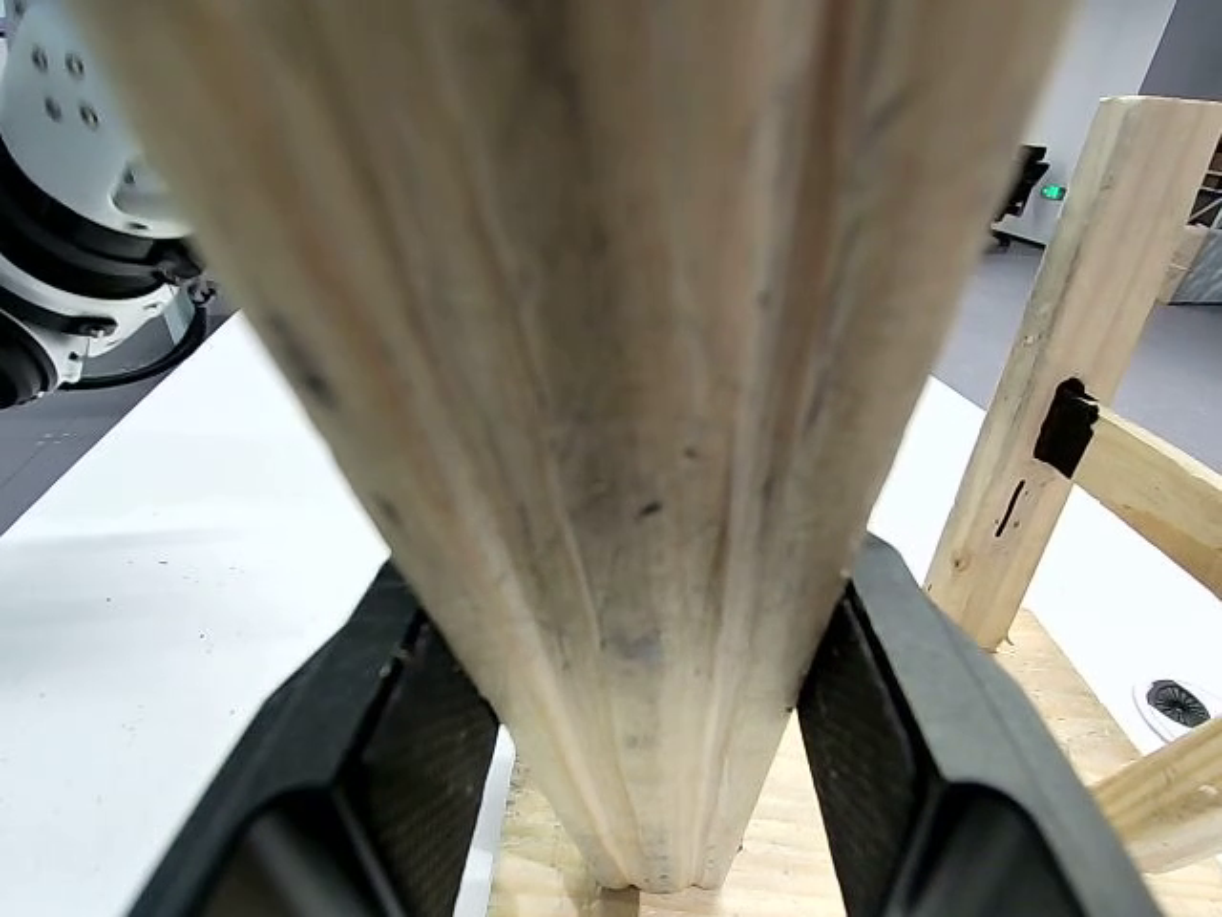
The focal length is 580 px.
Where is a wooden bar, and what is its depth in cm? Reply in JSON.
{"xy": [1148, 151], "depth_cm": 15.6}
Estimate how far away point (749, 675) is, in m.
0.068
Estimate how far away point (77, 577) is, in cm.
27.7
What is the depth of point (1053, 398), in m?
0.202
